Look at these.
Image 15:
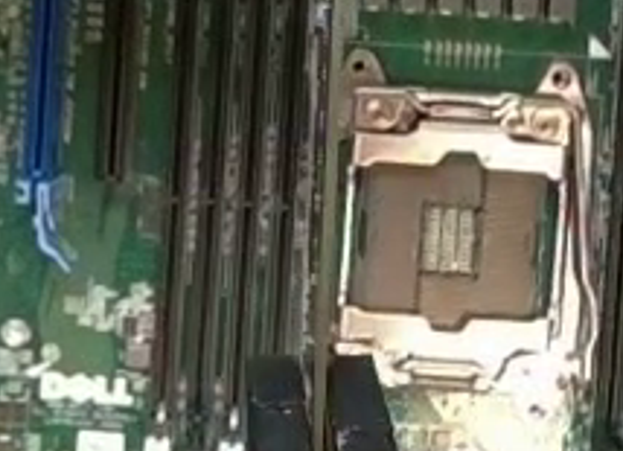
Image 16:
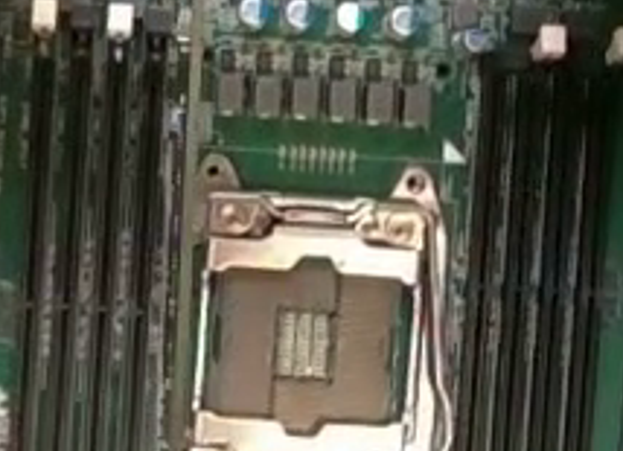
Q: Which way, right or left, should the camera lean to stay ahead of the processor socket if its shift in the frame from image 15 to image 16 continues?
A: left
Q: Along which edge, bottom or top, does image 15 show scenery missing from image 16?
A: bottom
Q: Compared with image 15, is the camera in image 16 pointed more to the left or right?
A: right
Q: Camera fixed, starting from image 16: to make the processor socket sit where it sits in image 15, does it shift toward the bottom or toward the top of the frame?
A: toward the top
